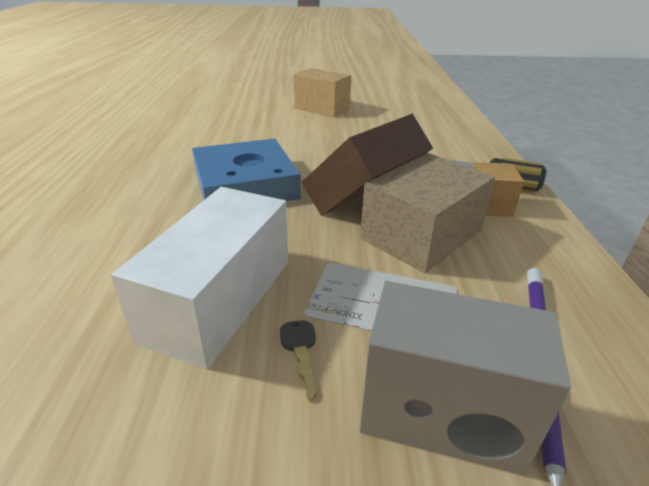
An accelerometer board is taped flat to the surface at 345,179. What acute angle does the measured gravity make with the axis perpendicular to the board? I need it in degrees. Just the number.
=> 90
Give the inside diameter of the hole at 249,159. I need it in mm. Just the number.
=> 28
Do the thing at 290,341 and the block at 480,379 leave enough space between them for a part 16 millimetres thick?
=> Yes
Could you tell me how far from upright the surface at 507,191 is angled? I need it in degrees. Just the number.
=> 0
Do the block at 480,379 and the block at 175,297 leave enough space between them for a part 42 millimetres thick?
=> Yes
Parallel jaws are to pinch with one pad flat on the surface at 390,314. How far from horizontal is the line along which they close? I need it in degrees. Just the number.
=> 90
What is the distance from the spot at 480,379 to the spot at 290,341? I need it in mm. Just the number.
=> 109
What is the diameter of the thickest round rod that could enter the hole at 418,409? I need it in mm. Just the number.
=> 12
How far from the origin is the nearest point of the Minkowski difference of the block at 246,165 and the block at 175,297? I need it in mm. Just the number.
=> 51
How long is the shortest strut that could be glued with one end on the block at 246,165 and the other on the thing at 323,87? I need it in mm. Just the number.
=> 140
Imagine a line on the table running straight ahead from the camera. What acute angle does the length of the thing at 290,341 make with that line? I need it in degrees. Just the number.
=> 12
